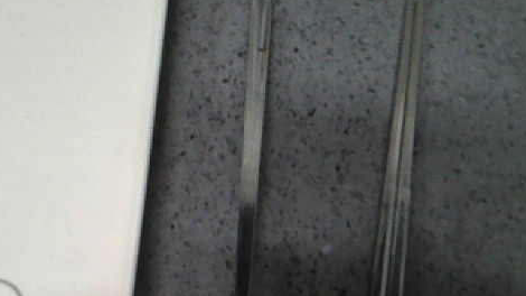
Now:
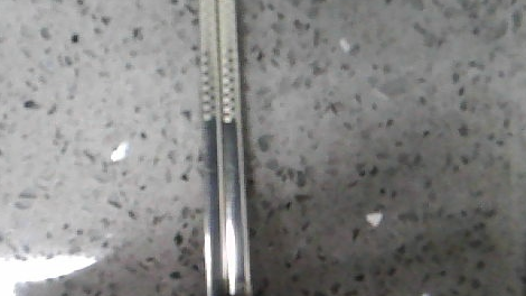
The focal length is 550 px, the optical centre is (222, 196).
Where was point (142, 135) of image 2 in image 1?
[326, 105]
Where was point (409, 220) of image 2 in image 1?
[478, 174]
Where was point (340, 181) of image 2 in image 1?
[439, 145]
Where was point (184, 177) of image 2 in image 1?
[346, 131]
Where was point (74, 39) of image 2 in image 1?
[296, 51]
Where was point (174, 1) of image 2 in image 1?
[353, 38]
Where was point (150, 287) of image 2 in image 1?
[318, 193]
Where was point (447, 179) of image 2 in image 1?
[502, 153]
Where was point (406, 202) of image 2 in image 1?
[477, 163]
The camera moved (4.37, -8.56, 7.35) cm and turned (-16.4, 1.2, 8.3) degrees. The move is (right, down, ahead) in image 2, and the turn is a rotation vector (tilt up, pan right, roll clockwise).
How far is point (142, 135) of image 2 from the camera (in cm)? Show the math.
In image 1: (326, 105)
Lens distortion: small
Without the rotation = (326, 105) rotated by (16.4, -1.2, -8.3) degrees = (296, -84)
Shift in y = -84 - 135 = -219 px
Pixels from centre = -84 - 196 = -280 px
Depth = (focal length * move down - pixels from centre * move ahead) / shift = (550 * (-8.56) - (-280) * 7.35) / (-219) = (-4708 - (-2058)) / (-219) = -2650 / (-219) = 12.1 cm
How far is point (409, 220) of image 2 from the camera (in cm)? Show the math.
In image 1: (478, 174)
Lens distortion: small
Without the rotation = (478, 174) rotated by (16.4, -1.2, -8.3) degrees = (462, -28)
Shift in y = -28 - 220 = -248 px
Pixels from centre = -28 - 196 = -224 px
Depth = (focal length * move down - pixels from centre * move ahead) / shift = (550 * (-8.56) - (-224) * 7.35) / (-248) = (-4708 - (-1646.4)) / (-248) = -3061.6 / (-248) = 12.3 cm
